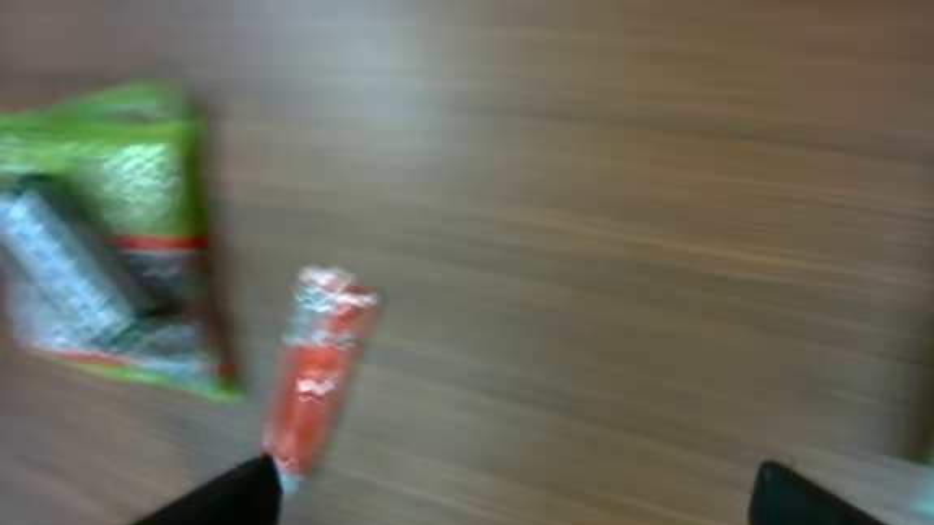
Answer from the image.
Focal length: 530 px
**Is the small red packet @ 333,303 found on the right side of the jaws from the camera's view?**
no

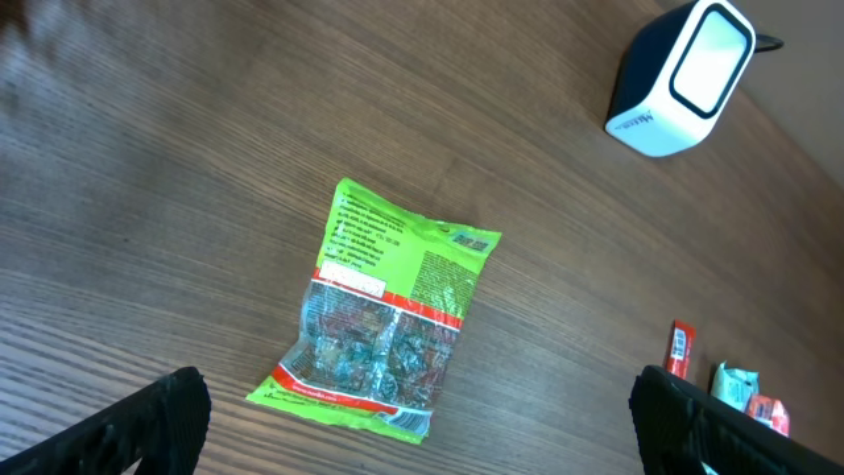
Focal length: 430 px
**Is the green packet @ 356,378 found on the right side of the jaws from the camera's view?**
no

